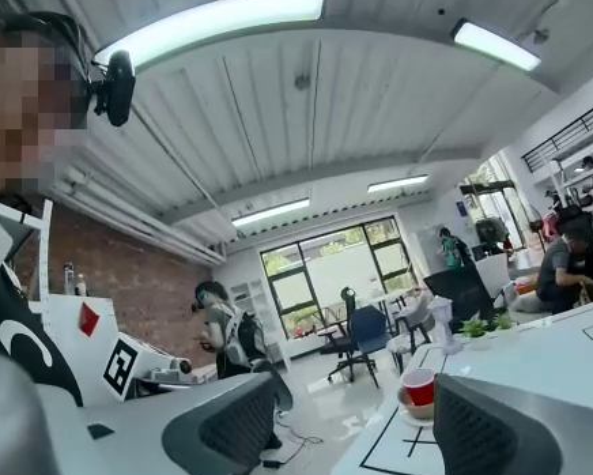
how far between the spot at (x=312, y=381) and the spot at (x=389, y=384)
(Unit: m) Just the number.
1.238
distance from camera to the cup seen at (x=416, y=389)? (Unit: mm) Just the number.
274
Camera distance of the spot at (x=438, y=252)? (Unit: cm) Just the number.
391.7
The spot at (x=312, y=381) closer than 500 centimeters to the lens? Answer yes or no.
Yes
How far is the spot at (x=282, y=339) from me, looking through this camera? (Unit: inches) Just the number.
151.2
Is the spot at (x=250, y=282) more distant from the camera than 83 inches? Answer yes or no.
Yes
